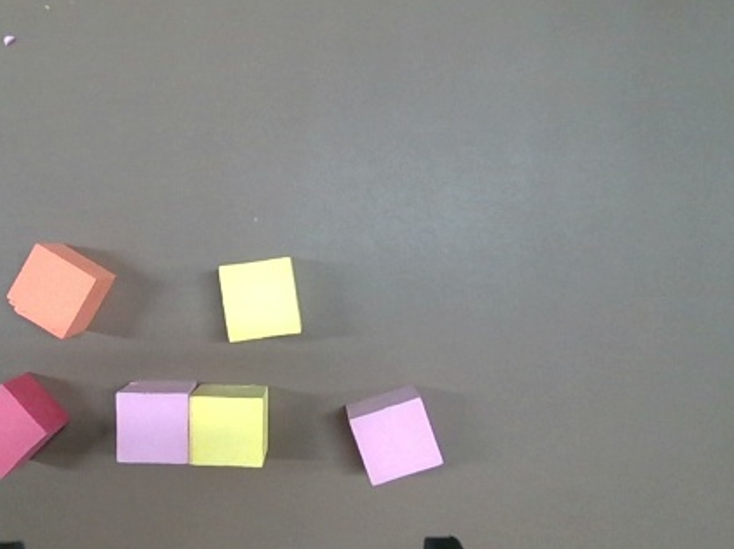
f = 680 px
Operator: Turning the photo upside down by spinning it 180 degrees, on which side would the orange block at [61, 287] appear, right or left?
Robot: right
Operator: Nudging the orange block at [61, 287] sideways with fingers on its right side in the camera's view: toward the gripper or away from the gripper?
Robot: away from the gripper
